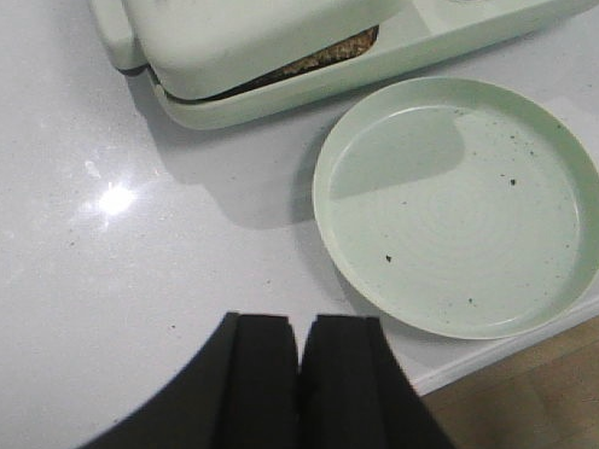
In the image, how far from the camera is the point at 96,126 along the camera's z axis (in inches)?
16.38

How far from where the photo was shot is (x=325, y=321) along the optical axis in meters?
0.110

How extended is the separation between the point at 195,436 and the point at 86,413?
0.294 m

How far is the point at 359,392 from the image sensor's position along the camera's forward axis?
0.289 ft

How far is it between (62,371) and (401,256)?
0.212 m

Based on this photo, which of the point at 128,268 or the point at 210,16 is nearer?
the point at 210,16

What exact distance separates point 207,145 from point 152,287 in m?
0.106

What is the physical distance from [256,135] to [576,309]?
0.234m

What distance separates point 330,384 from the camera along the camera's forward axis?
0.090 m

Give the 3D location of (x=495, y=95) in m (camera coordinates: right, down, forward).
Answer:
(0.135, -0.088, 0.410)

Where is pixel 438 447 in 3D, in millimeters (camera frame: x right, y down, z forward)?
(18, 29, 78)

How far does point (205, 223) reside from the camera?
1.267 feet

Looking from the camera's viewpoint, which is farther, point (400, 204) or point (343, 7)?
point (400, 204)

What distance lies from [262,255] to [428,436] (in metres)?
0.300

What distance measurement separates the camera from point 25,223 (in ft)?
1.259

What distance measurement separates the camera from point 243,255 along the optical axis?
37.8cm

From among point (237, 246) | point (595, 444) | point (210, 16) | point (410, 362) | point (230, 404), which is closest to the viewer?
point (230, 404)

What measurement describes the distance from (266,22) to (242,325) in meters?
0.247

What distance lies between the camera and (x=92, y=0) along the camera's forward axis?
13.93 inches

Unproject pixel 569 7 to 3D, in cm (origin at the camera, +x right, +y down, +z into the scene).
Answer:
(18.5, -14.8, 41.1)

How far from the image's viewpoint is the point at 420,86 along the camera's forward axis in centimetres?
41.0

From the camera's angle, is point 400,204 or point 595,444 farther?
point 595,444

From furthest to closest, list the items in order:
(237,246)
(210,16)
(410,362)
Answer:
(237,246) > (410,362) > (210,16)
